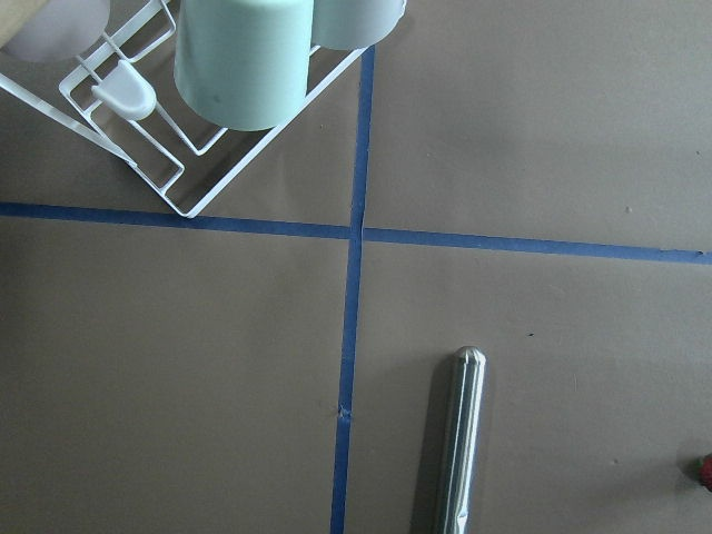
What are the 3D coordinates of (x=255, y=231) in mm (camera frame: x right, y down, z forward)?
(-74, -28, 379)

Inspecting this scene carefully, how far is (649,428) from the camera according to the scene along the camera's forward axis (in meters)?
0.388

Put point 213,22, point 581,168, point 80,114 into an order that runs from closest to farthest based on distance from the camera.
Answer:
point 213,22
point 80,114
point 581,168

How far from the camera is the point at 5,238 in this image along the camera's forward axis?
1.218 feet

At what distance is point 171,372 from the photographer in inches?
14.72

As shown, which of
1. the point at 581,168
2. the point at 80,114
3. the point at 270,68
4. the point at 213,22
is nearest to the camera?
the point at 213,22

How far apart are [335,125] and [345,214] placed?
6.6 centimetres

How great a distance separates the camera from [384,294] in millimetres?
382

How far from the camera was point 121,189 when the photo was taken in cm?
37.5

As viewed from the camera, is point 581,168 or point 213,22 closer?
point 213,22

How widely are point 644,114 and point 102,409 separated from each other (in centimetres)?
45.8

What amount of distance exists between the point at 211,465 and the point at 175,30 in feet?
1.036

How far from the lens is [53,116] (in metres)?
0.270

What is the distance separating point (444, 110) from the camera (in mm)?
387

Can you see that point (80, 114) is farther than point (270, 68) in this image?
Yes

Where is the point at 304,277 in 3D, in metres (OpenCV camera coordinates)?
(-0.038, 0.006, 0.380)

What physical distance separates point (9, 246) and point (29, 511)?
190 mm

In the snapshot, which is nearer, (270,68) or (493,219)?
(270,68)

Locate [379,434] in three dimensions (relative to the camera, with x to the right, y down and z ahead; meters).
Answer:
(0.017, 0.121, 0.379)

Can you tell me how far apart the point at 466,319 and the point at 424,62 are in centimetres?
19.4

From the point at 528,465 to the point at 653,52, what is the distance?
12.87 inches

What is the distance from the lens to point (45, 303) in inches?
14.62

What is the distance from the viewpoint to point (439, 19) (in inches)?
15.27
